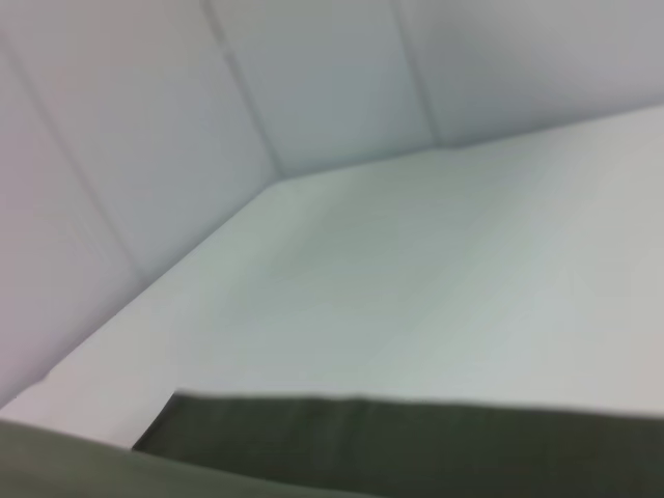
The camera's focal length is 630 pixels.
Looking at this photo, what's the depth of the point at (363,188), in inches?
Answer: 42.0
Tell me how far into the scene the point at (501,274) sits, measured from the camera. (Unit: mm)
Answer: 643
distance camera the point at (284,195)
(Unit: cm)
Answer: 122.5
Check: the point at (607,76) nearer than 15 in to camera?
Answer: no
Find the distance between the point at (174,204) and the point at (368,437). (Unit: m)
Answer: 0.746
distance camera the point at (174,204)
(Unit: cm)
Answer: 114.1
